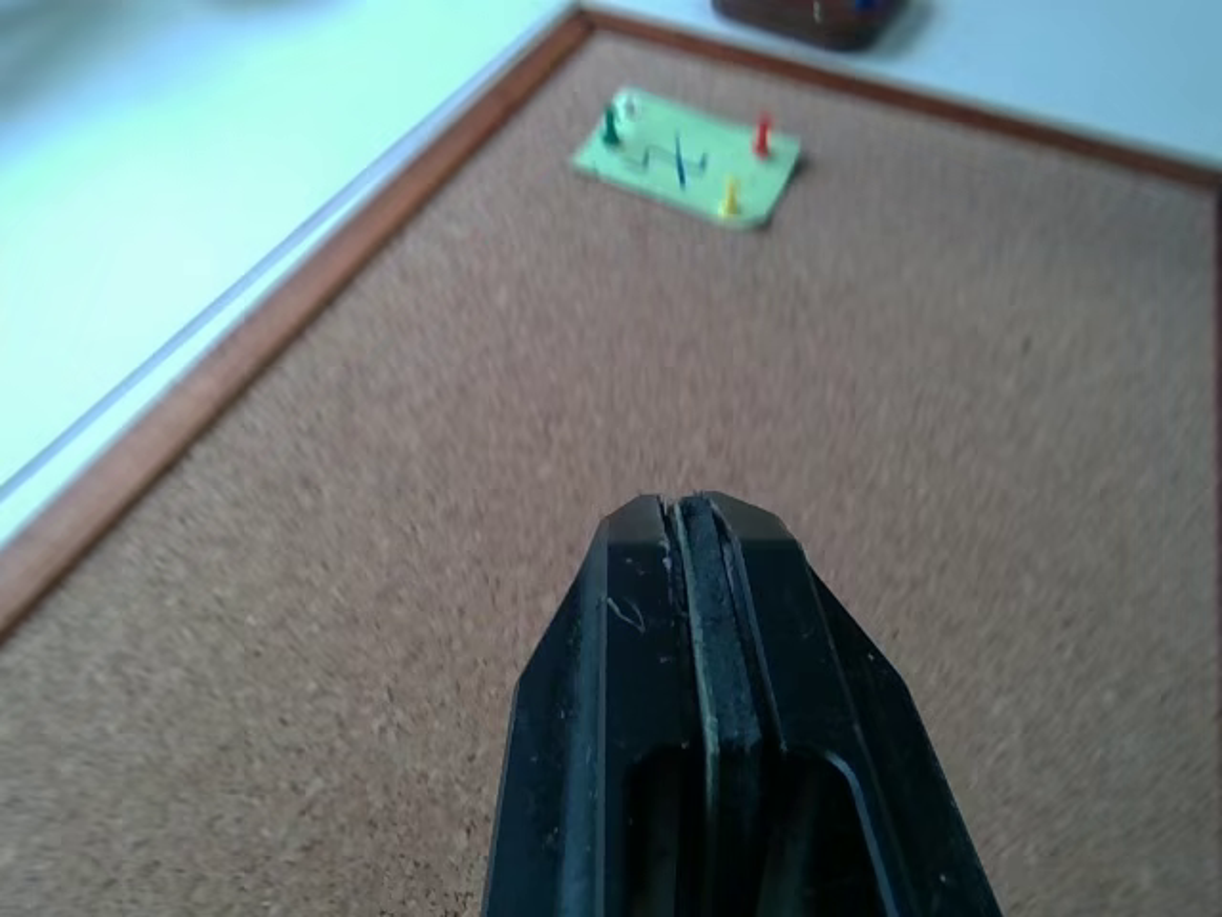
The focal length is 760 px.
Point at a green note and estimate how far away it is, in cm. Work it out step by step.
Position in the image: (655, 148)
Endpoints: (596, 126), (784, 189)
Size in pixels = sqrt((784 - 596)^2 + (189 - 126)^2) = 198 px
Physical size: about 7.7 cm
Distance from the camera = focal length * physical size / size in pixels = 760 * 7.7 / 198 = 29.6 cm
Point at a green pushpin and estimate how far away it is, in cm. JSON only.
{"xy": [608, 113], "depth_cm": 28.9}
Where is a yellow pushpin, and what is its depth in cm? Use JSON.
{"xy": [732, 182], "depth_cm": 27.1}
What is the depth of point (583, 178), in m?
0.273
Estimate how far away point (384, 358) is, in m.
0.221
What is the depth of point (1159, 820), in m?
0.154
